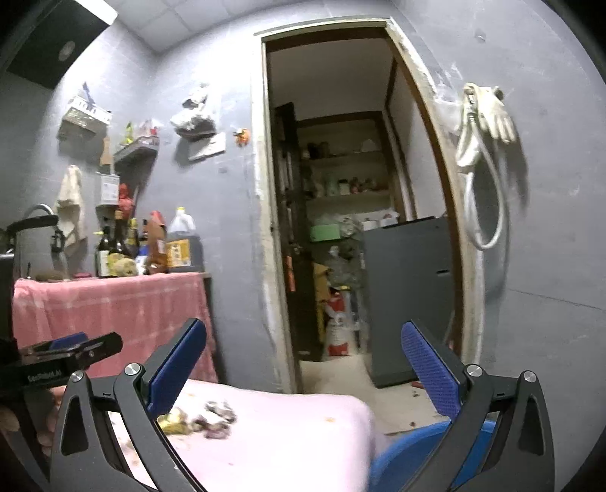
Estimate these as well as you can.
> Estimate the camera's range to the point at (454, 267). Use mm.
774 mm
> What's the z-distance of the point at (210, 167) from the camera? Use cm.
82.7 cm
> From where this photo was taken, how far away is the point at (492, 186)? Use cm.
57.8 cm
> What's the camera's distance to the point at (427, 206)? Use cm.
141.9 cm
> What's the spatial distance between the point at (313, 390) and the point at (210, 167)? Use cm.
125.3 cm
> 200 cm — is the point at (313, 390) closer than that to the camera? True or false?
True
